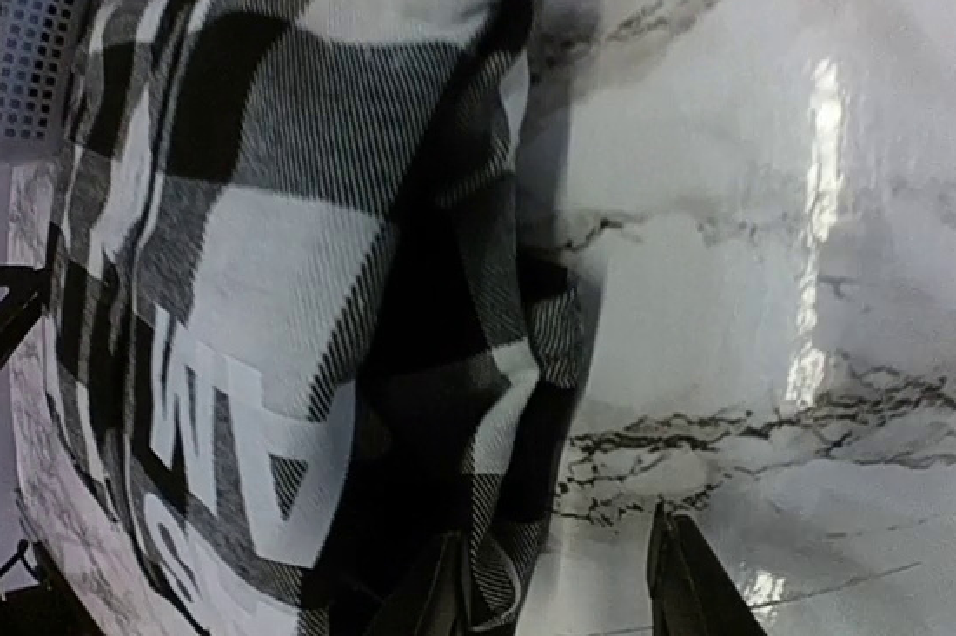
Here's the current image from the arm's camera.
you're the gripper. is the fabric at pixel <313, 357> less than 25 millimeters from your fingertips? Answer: no
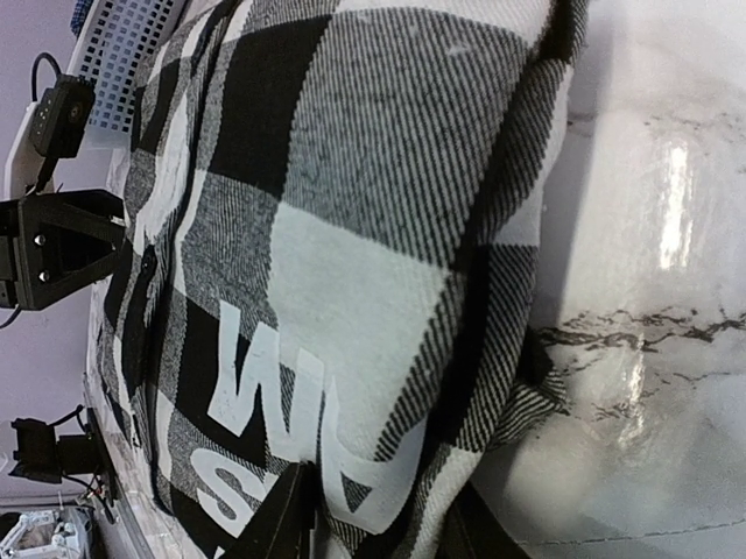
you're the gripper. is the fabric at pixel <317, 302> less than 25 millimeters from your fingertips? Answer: no
